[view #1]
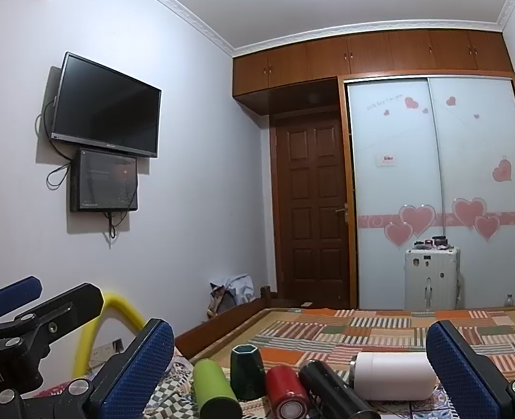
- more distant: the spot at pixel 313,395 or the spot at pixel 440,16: spot at pixel 440,16
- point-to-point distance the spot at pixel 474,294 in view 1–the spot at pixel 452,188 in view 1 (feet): 2.8
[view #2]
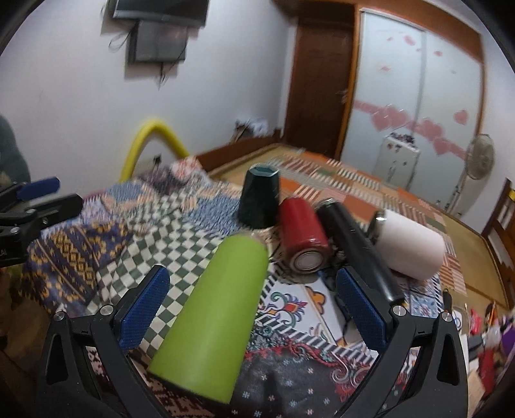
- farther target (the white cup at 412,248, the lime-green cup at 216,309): white cup
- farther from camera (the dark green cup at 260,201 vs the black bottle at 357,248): dark green cup
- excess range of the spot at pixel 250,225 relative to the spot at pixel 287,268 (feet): 0.2
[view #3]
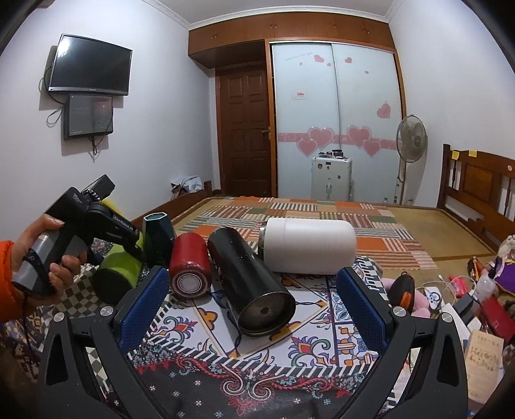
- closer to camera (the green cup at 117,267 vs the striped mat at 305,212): green cup
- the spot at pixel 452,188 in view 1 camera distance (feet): 6.3
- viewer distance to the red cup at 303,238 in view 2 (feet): 0.7
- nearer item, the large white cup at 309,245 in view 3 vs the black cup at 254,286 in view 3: black cup
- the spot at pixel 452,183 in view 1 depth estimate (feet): 6.3
